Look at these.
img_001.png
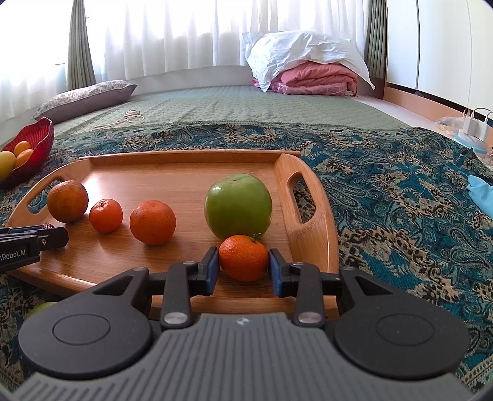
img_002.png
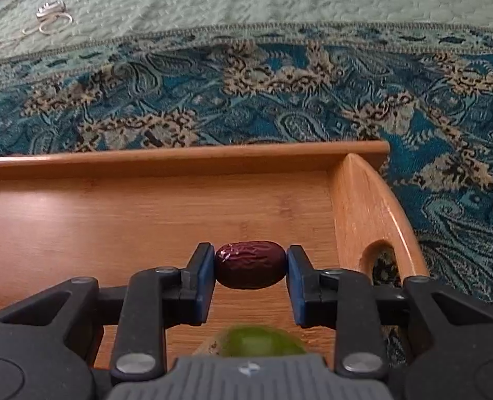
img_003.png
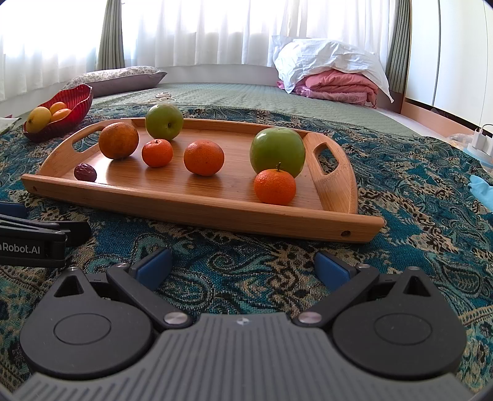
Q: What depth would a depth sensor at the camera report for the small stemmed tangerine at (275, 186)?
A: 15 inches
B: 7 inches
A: B
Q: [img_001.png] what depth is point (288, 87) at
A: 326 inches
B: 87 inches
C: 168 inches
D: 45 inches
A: D
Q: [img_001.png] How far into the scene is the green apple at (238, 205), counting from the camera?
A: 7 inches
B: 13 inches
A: A
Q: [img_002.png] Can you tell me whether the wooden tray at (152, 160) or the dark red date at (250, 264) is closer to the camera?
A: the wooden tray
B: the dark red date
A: B
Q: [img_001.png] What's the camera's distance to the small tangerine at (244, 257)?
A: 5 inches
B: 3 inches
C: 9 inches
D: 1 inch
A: A
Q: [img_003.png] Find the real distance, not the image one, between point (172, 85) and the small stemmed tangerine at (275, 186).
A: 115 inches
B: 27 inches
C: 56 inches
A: C
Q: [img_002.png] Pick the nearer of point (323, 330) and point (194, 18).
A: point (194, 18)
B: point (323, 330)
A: B
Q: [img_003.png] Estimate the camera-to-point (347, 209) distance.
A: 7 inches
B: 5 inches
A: A
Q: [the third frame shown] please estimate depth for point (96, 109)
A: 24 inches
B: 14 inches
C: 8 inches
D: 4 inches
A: A
